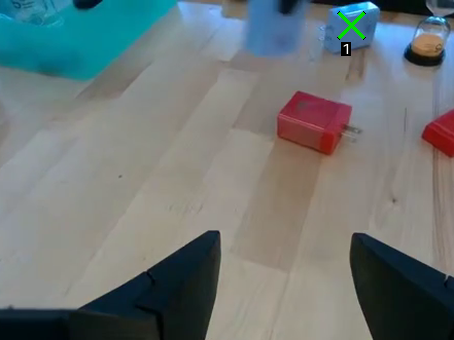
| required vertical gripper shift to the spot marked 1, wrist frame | up: 10 centimetres |
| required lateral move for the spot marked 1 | right |
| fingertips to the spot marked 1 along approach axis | 34 centimetres |
